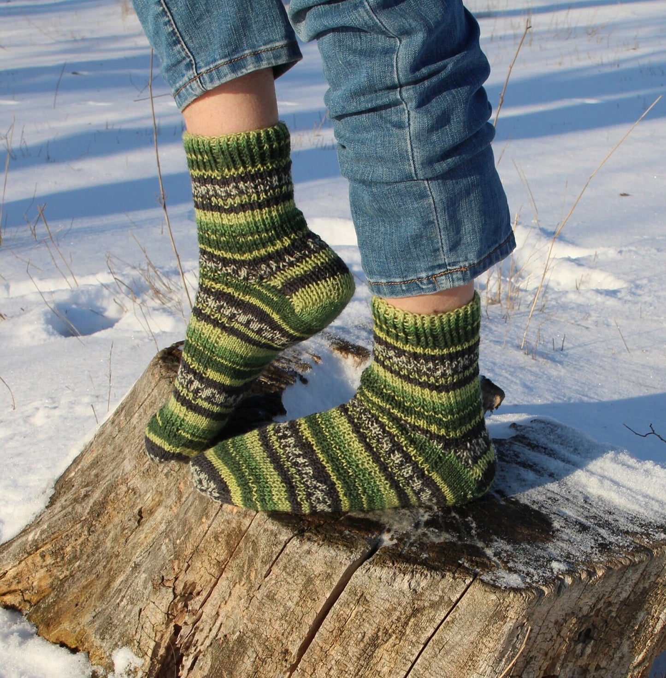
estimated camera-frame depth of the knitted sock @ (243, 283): 85 cm
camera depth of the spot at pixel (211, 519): 83 cm
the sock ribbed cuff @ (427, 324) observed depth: 76 cm
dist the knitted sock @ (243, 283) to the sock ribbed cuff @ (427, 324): 16 cm
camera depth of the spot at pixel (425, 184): 72 cm
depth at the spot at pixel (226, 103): 78 cm
